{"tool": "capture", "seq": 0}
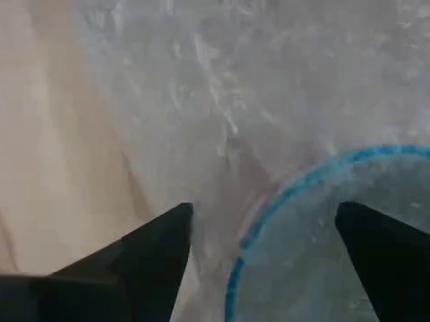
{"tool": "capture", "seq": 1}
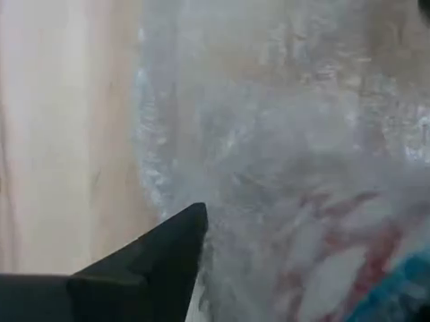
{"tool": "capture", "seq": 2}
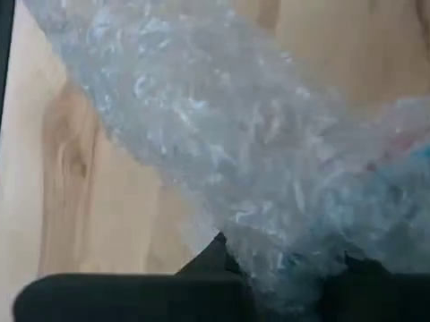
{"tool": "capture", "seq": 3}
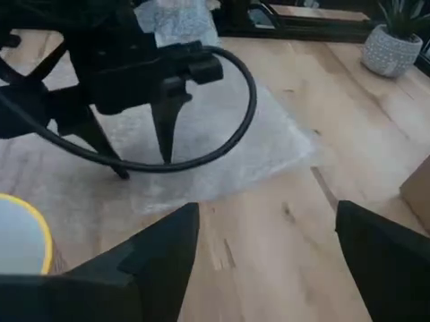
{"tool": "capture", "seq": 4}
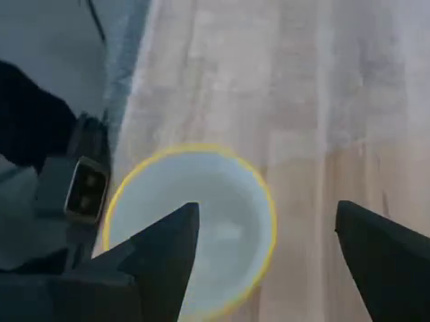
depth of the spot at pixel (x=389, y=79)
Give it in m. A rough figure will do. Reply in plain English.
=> From the lens, the spot at pixel (x=389, y=79) is about 0.27 m away.
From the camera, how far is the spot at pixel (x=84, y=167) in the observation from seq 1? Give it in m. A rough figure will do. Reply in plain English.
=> The camera depth at the spot at pixel (x=84, y=167) in the observation from seq 1 is 0.14 m.
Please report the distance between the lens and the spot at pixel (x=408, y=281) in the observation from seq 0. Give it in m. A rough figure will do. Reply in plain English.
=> Along the camera's viewing axis, the spot at pixel (x=408, y=281) in the observation from seq 0 is 0.07 m out.
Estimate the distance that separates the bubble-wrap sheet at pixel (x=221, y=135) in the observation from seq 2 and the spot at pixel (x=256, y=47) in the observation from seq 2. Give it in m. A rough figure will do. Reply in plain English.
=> The Euclidean distance from the bubble-wrap sheet at pixel (x=221, y=135) in the observation from seq 2 to the spot at pixel (x=256, y=47) in the observation from seq 2 measures 0.05 m.
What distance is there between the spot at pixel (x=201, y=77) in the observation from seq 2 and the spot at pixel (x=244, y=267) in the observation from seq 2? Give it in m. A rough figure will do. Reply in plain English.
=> The straight-line distance between the spot at pixel (x=201, y=77) in the observation from seq 2 and the spot at pixel (x=244, y=267) in the observation from seq 2 is 0.12 m.
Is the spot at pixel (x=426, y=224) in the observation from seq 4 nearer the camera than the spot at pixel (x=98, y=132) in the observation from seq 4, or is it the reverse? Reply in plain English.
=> Of the spot at pixel (x=426, y=224) in the observation from seq 4 and the spot at pixel (x=98, y=132) in the observation from seq 4, the shallower in depth is the spot at pixel (x=426, y=224) in the observation from seq 4.
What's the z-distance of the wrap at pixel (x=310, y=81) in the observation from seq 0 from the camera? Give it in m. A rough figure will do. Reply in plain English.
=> The distance from the camera to the wrap at pixel (x=310, y=81) in the observation from seq 0 is 0.16 m.
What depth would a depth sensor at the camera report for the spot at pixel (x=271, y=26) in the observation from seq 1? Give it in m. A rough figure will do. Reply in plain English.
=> The camera depth at the spot at pixel (x=271, y=26) in the observation from seq 1 is 0.12 m.
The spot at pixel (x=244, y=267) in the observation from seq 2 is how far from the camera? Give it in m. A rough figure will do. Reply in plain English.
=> The camera is separated from the spot at pixel (x=244, y=267) in the observation from seq 2 by 0.06 m.
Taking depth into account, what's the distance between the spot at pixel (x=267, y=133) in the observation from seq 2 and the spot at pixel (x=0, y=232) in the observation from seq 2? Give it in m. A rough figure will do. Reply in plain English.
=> The real-world distance between the spot at pixel (x=267, y=133) in the observation from seq 2 and the spot at pixel (x=0, y=232) in the observation from seq 2 is approximately 0.16 m.
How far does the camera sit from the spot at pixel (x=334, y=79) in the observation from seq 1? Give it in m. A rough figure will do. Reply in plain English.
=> The spot at pixel (x=334, y=79) in the observation from seq 1 sits 0.12 m from the camera.
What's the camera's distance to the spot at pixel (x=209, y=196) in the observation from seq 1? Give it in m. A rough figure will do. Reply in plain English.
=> The spot at pixel (x=209, y=196) in the observation from seq 1 sits 0.13 m from the camera.
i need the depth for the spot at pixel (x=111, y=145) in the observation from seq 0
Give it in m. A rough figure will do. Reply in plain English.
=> The spot at pixel (x=111, y=145) in the observation from seq 0 sits 0.17 m from the camera.
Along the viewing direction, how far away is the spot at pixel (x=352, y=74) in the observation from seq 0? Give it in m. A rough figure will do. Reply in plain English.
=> From where the picture was taken, the spot at pixel (x=352, y=74) in the observation from seq 0 is about 0.16 m away.
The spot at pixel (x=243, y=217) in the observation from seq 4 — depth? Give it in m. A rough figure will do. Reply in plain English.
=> In camera coordinates, the spot at pixel (x=243, y=217) in the observation from seq 4 has a depth of 0.15 m.
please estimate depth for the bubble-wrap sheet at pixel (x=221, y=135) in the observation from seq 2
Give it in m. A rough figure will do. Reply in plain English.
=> The bubble-wrap sheet at pixel (x=221, y=135) in the observation from seq 2 has a depth from the camera of 0.15 m.
